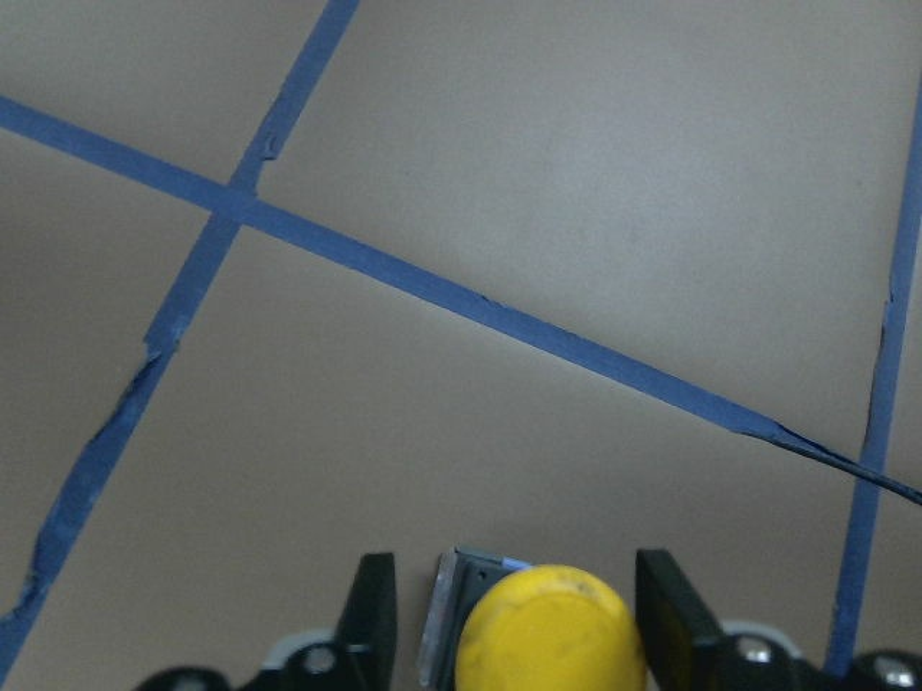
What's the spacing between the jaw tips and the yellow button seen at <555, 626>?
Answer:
Around 3.5 centimetres, I'd say.
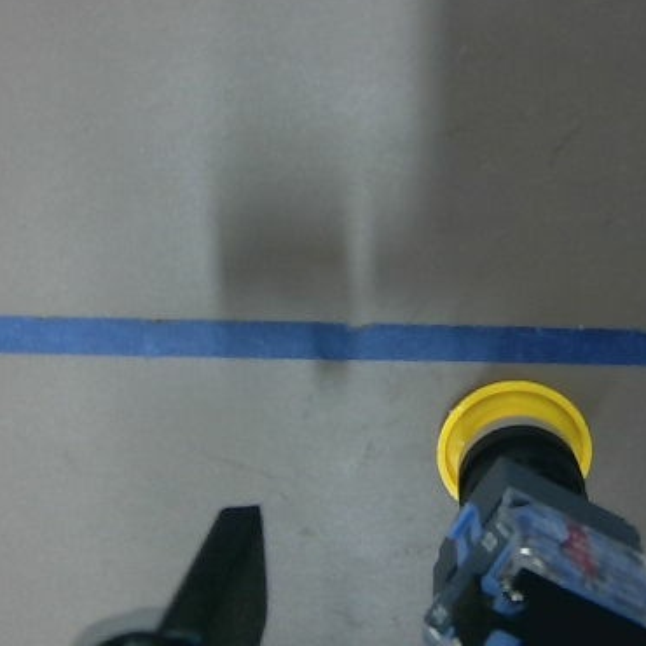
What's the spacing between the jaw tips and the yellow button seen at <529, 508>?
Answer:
Around 1.2 centimetres, I'd say.
